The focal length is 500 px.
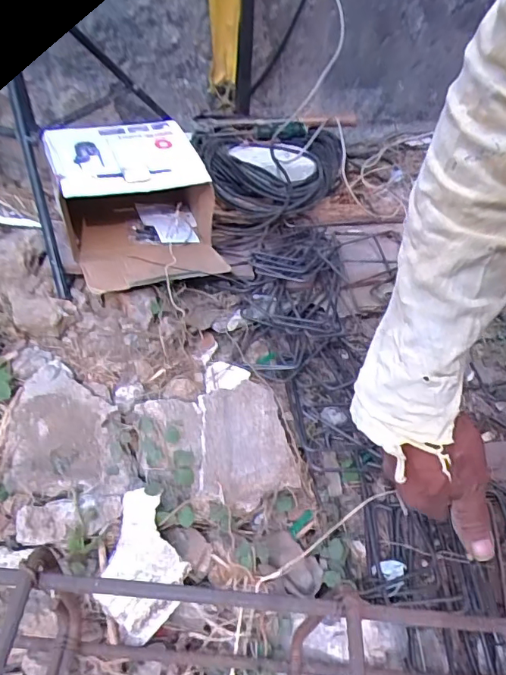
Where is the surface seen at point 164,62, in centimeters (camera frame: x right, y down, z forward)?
(-18.2, -56.6, 102.8)

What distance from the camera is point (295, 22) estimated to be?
1079mm

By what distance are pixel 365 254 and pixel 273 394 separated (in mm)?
391

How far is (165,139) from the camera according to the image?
80.3 centimetres

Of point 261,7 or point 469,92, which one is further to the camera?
point 261,7

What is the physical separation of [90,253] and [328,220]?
1.441 ft

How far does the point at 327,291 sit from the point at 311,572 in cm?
46.8

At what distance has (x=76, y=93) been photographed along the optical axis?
1007 millimetres

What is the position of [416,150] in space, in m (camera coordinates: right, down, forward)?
(0.404, -0.460, 1.228)

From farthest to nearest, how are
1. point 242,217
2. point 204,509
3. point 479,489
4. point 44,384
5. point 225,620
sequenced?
point 242,217 > point 44,384 > point 204,509 > point 225,620 > point 479,489

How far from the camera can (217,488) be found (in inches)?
20.36

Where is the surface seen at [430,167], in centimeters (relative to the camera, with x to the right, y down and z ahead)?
(10.5, -10.0, 29.5)

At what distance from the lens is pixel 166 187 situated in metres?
0.754

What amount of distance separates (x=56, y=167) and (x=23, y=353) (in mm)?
283

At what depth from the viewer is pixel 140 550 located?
1.465 ft

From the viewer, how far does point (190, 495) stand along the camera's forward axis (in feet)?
1.684

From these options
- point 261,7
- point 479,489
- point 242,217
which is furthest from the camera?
point 261,7

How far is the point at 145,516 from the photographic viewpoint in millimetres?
472

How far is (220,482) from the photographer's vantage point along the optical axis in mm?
518

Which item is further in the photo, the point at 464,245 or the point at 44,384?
the point at 44,384

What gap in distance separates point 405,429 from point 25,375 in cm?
47.0

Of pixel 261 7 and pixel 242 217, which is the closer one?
pixel 242 217

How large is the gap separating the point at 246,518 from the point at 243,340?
11.90 inches
